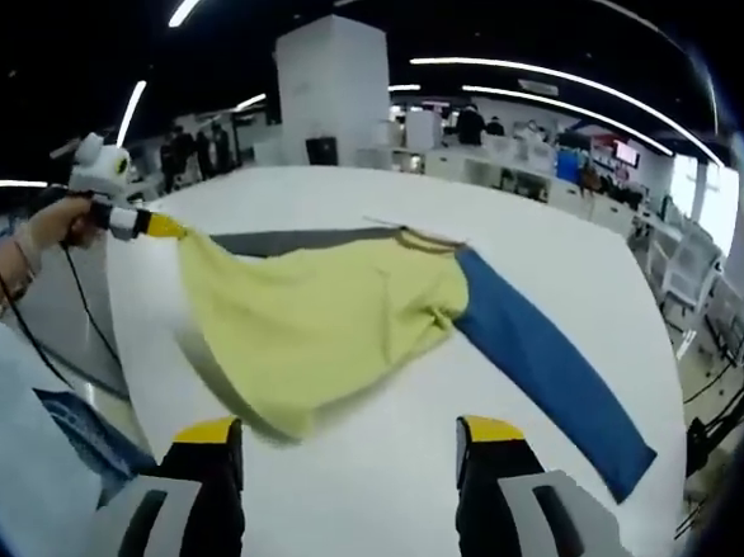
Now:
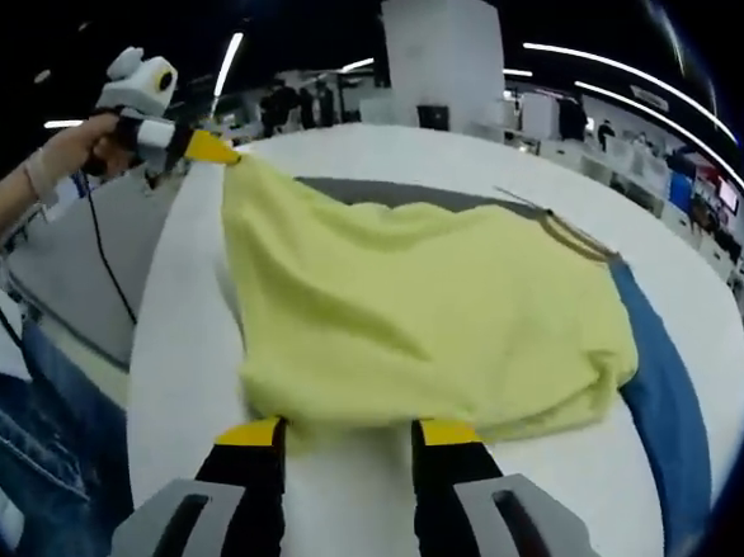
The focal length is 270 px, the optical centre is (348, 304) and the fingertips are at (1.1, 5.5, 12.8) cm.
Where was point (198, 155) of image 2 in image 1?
[156, 233]
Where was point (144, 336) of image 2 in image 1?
[132, 375]
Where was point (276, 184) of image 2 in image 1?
[213, 250]
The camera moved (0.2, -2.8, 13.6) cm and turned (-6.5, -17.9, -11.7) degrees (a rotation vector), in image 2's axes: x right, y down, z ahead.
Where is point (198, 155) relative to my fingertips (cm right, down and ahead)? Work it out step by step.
In image 1: (156, 233)
Lens distortion: too large to triangulate
Depth by eye ~ 17.9 cm
Right of the camera ~ -12.8 cm
Down from the camera ~ -12.8 cm
From the fingertips = (right, down, depth) - fingertips = (-12.8, -12.8, 17.9) - (1.1, 5.5, 12.8) = (-13.9, -18.3, 5.1) cm
Is that point where the fingertips would close? no
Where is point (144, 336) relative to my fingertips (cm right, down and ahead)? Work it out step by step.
In image 1: (132, 375)
Lens distortion: too large to triangulate
Depth by eye ~ 20.3 cm
Right of the camera ~ -19.6 cm
Down from the camera ~ 3.1 cm
From the fingertips = (right, down, depth) - fingertips = (-19.6, 3.1, 20.3) - (1.1, 5.5, 12.8) = (-20.7, -2.4, 7.5) cm
Is that point where the fingertips would close? no
